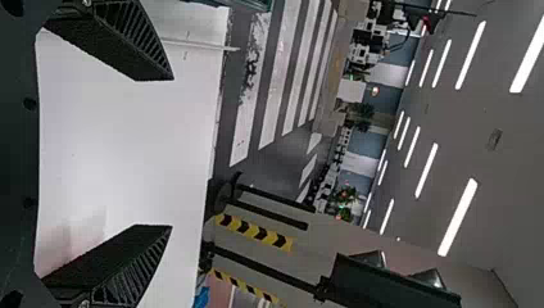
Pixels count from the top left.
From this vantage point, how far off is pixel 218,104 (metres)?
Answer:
2.21 m
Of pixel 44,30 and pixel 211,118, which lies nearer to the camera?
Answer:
pixel 44,30
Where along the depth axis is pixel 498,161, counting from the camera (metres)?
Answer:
3.24 m
